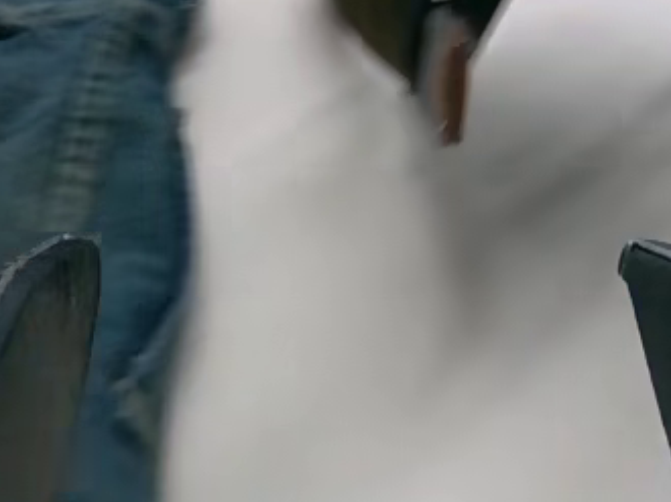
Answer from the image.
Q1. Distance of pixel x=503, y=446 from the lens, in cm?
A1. 19.2

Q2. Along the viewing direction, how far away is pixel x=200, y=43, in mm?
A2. 329

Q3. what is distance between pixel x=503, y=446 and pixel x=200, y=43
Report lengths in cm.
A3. 21.3

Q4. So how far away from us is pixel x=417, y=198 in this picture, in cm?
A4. 25.8

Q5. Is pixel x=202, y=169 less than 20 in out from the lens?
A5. Yes

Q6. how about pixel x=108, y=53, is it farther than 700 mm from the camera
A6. No

